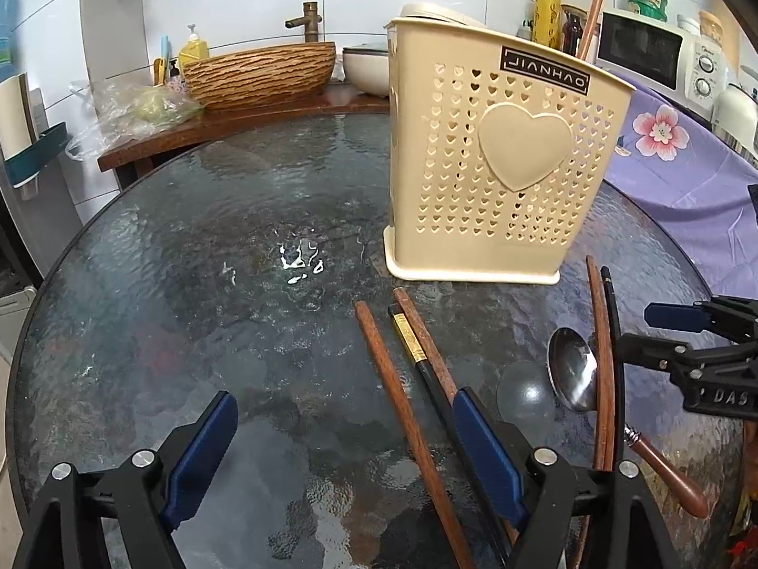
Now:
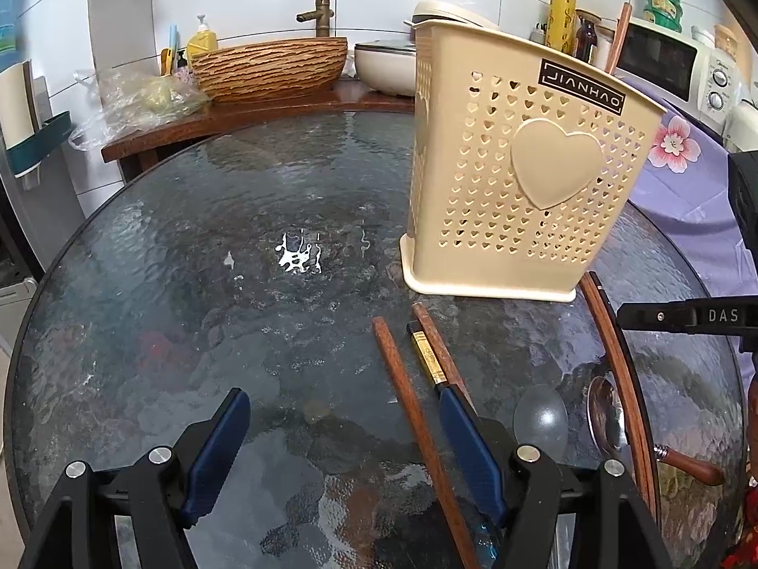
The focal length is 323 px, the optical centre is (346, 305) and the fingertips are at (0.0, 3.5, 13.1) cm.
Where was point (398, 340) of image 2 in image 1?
[380, 322]
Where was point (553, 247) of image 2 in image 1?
[531, 229]
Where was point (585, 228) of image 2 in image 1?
[562, 209]
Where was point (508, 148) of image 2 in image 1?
[476, 132]
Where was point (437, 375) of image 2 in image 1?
[417, 353]
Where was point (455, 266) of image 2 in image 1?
[434, 252]
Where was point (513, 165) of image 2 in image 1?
[482, 149]
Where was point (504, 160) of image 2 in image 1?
[473, 144]
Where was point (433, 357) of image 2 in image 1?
[413, 337]
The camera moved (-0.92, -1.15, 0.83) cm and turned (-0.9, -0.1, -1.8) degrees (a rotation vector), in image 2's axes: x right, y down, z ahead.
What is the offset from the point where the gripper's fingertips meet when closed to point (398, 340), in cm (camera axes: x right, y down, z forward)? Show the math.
Same point in image 1: (380, 322)
Lens distortion: small
Without the rotation = (380, 322) rotated by (0.9, 0.1, 1.8) degrees = (380, 318)
Parallax in y = 318 - 340 = -22 px
Pixels from centre = 318 - 305 = 13 px
Depth = (focal length * move down - pixels from centre * move ahead) / parallax = (323 * (-1.15) - 13 * 0.83) / (-22) = (-371.45 - 10.79) / (-22) = -382.24 / (-22) = 17.4 cm
Right of the camera = (x - centre x) * depth / focal length = (398 - 346) * 17.4 / 323 = 2.8 cm
Down from the camera = (y - centre y) * depth / focal length = (340 - 305) * 17.4 / 323 = 1.9 cm
Offset = (right, down, depth) - fingertips = (2.8, 1.9, 17.4) - (0.0, 3.5, 13.1) = (2.8, -1.6, 4.3) cm
Is that point where the fingertips would close? no
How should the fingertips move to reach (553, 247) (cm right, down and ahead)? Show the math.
Same point in image 1: (531, 229)
Lens distortion: too large to triangulate
Estimated depth ≈ 16.5 cm
Right of the camera ≈ 12.6 cm
Down from the camera ≈ -3.5 cm
Offset = (right, down, depth) - fingertips = (12.6, -3.5, 16.5) - (0.0, 3.5, 13.1) = (12.6, -7.0, 3.4) cm
Is that point where the fingertips would close? no
